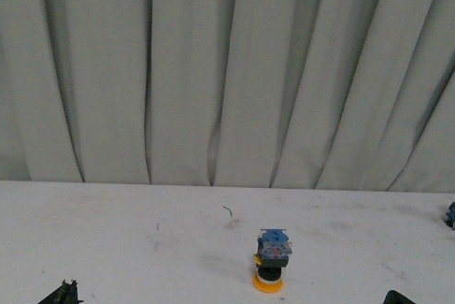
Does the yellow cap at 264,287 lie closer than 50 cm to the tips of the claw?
Yes.
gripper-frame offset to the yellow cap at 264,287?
8.3 cm right / 25.0 cm down / 27.8 cm forward.
